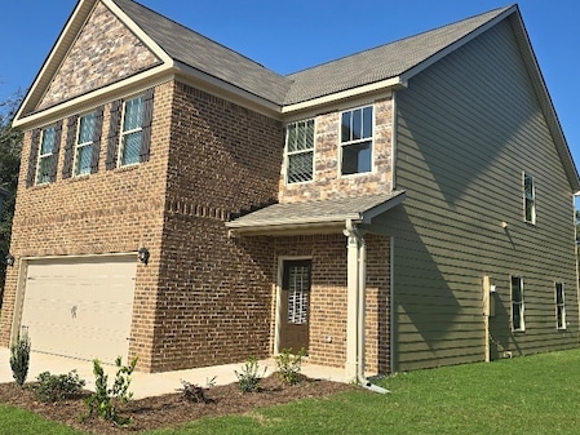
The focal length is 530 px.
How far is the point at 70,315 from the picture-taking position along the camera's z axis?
11976 mm

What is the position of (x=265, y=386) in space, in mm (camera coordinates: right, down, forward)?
(-376, 2593, 8263)

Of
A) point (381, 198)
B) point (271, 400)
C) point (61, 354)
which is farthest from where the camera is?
point (61, 354)

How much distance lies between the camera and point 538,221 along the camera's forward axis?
53.4ft

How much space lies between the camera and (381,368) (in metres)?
9.68

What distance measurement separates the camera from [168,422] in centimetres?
620

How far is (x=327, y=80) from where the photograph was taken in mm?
13159

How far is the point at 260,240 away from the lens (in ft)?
38.1

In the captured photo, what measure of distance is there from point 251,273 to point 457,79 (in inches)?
270

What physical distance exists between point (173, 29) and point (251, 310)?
7.45 metres

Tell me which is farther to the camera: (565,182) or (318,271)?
(565,182)

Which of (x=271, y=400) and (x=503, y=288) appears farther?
(x=503, y=288)

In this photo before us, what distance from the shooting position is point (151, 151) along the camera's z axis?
34.5 feet

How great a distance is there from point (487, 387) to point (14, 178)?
34.6 m

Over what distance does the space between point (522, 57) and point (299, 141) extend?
8.52m

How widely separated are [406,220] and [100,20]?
9.04m

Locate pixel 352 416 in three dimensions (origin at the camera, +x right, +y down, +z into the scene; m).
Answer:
(0.77, 2.47, 6.72)

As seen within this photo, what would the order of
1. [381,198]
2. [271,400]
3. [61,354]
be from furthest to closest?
1. [61,354]
2. [381,198]
3. [271,400]

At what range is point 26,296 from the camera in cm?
1339

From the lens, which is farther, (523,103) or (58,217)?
(523,103)

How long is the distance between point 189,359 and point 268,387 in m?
2.42

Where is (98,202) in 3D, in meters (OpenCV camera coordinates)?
(-4.18, -0.34, 11.65)

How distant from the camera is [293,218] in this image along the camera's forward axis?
9951 millimetres
